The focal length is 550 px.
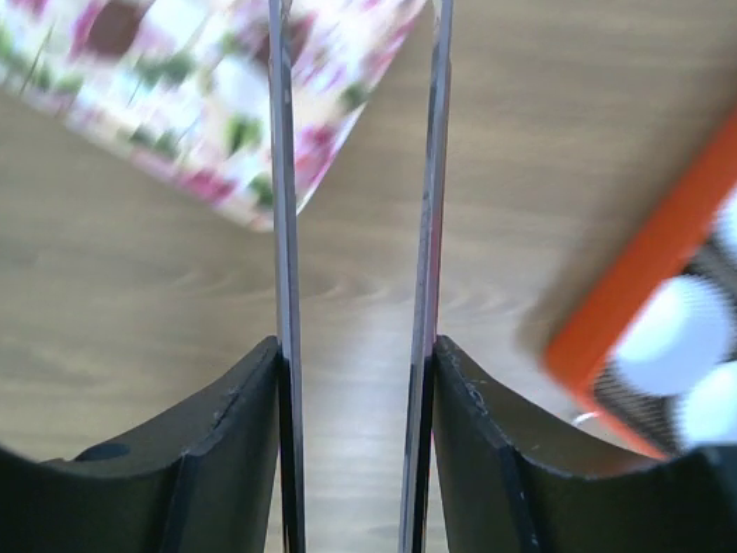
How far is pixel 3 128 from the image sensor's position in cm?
32.9

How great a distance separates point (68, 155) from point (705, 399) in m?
0.412

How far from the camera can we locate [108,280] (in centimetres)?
34.1

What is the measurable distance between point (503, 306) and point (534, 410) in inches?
10.40

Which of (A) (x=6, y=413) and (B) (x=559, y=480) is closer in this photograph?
(B) (x=559, y=480)

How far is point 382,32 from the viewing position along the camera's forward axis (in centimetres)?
32.7

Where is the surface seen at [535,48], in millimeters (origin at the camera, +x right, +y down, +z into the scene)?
(102, -139, 336)

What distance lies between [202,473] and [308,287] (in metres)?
0.274

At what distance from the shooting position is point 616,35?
337 mm

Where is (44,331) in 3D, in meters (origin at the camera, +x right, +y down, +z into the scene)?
(-0.206, 0.035, 0.343)

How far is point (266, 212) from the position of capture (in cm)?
33.5

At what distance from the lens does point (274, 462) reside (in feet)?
0.419

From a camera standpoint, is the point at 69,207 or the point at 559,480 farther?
the point at 69,207

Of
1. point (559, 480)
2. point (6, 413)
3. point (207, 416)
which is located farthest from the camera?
point (6, 413)

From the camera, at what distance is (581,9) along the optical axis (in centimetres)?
33.5

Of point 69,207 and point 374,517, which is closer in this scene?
point 69,207

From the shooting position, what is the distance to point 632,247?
343 millimetres

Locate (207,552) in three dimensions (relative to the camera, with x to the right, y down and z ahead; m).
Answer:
(-0.023, 0.039, 0.076)

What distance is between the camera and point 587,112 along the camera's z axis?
13.41 inches

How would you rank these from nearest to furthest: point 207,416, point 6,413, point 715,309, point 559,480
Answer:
point 559,480
point 207,416
point 715,309
point 6,413

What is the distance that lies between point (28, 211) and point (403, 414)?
0.268m

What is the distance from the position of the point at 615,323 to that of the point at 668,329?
4.0 cm

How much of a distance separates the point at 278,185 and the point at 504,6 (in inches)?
6.89
